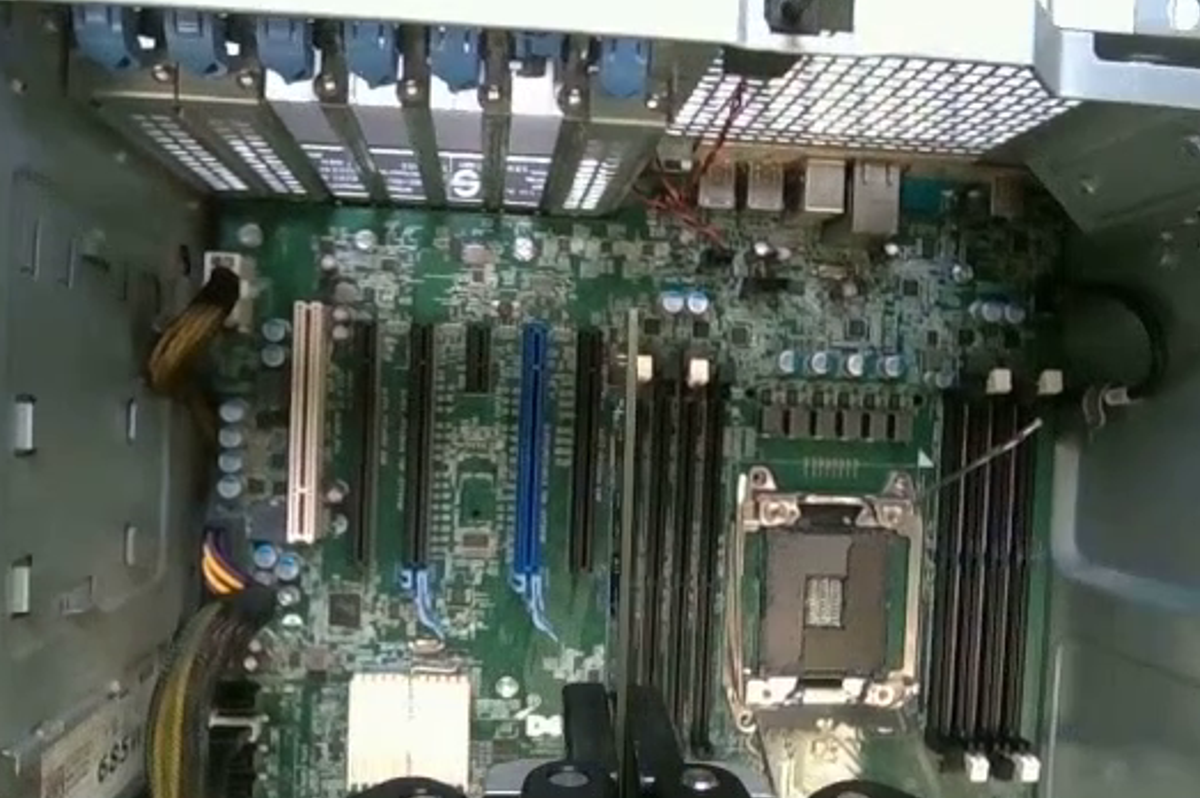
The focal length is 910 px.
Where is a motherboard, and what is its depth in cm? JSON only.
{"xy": [687, 457], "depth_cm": 34.1}
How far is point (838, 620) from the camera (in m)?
0.350
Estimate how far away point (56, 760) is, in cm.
23.5
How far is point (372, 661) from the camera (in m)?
0.340
